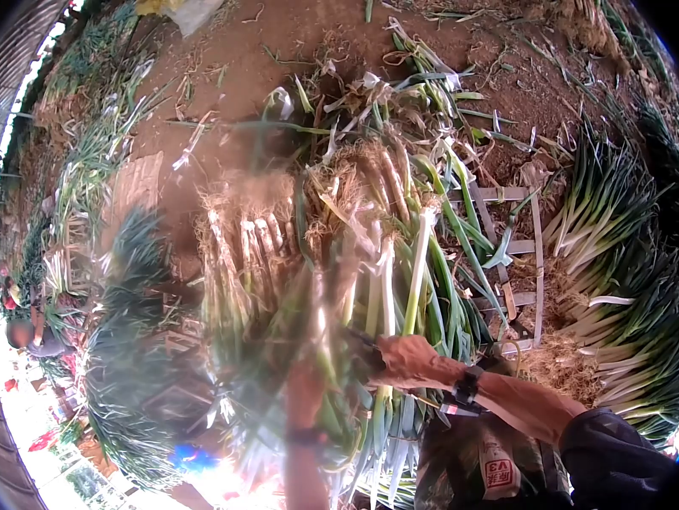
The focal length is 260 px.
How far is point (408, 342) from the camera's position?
0.41m

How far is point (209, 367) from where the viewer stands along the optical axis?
761 millimetres

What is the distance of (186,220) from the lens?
1177 mm

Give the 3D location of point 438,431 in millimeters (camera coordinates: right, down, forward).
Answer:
(241, 413, 483)

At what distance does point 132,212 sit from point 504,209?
2055 mm

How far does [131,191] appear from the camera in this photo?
1.29m

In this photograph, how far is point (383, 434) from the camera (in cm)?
49.4

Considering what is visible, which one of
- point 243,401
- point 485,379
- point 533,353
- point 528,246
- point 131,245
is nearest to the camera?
point 485,379

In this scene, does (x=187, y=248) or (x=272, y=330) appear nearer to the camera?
(x=272, y=330)

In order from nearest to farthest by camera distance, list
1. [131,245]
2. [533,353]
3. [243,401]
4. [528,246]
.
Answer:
[243,401] → [528,246] → [533,353] → [131,245]

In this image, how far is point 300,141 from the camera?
103.9 cm

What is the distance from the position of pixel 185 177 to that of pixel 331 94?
85.2cm

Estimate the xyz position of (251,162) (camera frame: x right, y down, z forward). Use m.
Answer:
(-0.387, -0.419, 1.074)

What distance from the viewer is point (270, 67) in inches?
41.59

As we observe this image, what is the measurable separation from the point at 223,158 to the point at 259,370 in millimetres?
999

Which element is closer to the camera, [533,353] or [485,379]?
[485,379]

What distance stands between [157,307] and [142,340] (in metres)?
0.20

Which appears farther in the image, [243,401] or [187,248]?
[187,248]

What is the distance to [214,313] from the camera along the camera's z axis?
0.76 m

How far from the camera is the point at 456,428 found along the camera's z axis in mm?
453

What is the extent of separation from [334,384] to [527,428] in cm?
38.8

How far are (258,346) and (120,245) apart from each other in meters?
1.35

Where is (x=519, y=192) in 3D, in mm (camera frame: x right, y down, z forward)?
(576, -203, 674)
